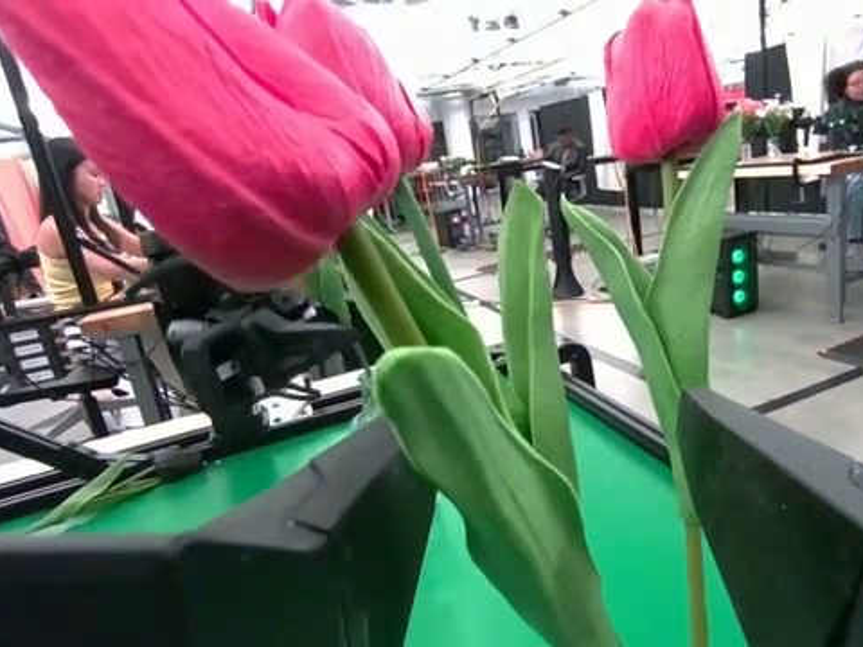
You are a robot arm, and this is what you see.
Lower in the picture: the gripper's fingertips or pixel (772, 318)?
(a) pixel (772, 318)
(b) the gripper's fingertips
b
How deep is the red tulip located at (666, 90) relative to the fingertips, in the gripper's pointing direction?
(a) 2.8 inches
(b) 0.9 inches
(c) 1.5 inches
a
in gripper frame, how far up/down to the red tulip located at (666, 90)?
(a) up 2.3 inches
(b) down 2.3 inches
a
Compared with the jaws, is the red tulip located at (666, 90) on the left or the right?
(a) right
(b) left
a
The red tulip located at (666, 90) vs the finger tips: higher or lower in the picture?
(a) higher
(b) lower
a
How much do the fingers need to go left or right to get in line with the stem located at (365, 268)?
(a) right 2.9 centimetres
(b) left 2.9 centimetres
b
